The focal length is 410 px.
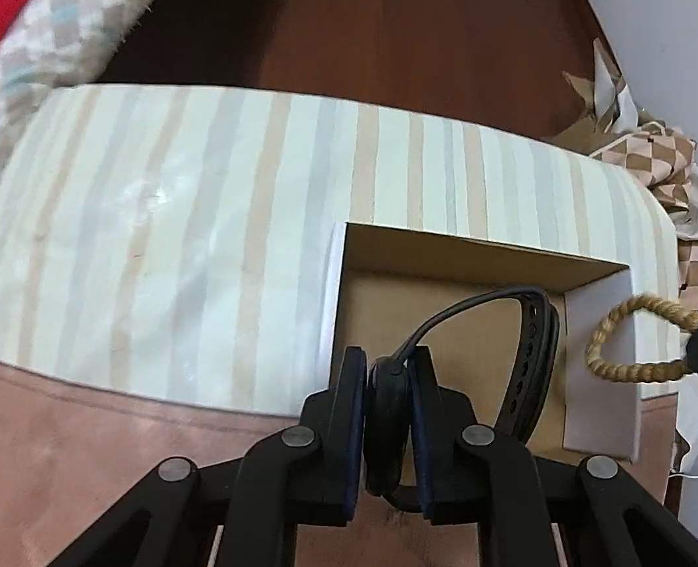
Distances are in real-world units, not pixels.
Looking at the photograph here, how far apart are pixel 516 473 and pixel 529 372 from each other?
5.7 cm

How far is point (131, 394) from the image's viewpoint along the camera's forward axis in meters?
0.215

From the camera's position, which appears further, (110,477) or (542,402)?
(110,477)

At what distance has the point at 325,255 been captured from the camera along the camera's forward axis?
0.250 metres

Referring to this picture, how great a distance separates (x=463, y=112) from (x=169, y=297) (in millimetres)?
820

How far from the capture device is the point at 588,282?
0.237 meters

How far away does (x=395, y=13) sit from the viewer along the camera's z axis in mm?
892

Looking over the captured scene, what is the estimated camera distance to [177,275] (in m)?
0.235

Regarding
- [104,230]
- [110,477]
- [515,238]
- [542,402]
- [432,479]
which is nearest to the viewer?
[432,479]

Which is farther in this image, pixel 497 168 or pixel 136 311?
pixel 497 168

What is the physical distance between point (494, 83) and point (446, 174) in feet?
2.620

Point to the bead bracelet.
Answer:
[611, 346]

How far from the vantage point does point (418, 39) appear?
2.885 ft

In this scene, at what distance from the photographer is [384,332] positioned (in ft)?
0.800

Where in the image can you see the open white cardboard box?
(338,307)

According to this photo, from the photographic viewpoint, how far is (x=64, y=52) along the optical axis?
0.262 m

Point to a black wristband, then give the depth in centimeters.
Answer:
(535, 353), 11.7 centimeters

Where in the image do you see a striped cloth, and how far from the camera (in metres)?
(184, 215), 0.244 metres

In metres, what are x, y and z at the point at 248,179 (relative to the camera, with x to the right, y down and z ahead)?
(-0.068, -0.067, 0.255)

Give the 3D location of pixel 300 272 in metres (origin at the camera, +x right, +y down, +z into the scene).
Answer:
(-0.030, -0.006, 0.246)

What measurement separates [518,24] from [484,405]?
1.206 metres
